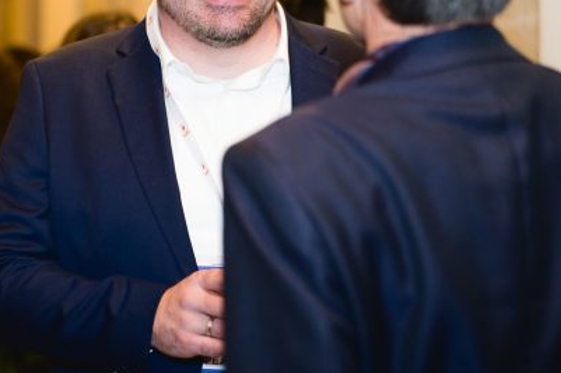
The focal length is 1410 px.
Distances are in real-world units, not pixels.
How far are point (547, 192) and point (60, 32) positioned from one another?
7532 mm

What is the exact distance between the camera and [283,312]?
4.60 ft

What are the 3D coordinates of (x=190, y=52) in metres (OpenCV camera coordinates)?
(-0.14, -0.22, 2.27)

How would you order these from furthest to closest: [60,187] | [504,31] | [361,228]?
1. [504,31]
2. [60,187]
3. [361,228]

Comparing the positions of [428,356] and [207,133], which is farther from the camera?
[207,133]

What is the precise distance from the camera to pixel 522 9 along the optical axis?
2.95m

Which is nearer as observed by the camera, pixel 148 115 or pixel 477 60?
pixel 477 60

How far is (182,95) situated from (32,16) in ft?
26.0

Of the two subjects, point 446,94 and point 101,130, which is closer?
point 446,94

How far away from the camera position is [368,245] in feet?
4.64

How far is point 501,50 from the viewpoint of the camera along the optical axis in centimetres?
153

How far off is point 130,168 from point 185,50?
0.75 ft

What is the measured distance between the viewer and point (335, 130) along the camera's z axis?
143cm

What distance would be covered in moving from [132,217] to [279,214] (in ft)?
2.55

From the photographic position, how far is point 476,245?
1462 mm

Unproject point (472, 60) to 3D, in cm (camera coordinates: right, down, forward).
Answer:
(20, -13, 150)

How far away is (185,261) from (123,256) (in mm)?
99

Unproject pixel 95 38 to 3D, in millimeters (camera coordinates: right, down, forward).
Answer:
(-318, -255, 2405)

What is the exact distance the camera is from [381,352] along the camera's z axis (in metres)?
1.46

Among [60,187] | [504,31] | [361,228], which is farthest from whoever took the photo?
[504,31]

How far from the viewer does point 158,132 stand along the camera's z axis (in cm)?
220

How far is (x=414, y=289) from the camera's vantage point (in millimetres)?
1440

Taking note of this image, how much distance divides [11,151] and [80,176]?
0.12m
